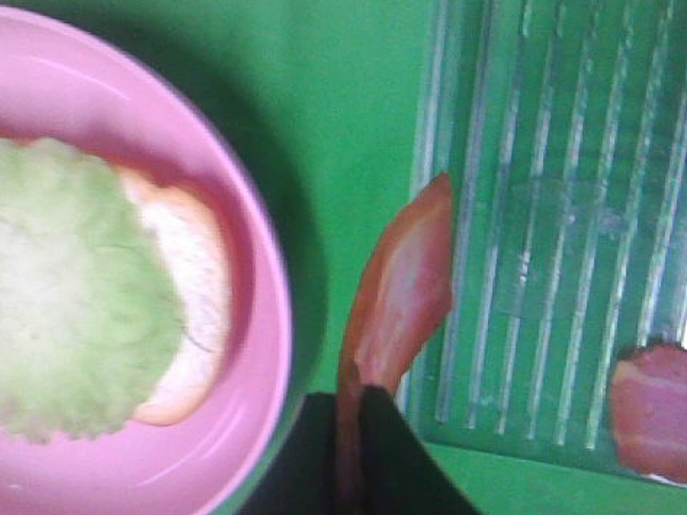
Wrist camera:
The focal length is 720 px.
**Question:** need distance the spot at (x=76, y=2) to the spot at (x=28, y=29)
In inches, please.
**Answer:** approx 1.1 in

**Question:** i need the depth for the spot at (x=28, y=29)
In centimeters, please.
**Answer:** About 23.9 cm from the camera.

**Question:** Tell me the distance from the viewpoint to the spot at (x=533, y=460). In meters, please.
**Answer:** It's roughly 0.276 m from the lens.

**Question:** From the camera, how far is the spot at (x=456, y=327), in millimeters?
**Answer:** The depth is 268 mm.

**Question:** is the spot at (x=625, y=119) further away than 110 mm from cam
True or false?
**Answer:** True.

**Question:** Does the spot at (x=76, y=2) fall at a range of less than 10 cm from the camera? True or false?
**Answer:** False.

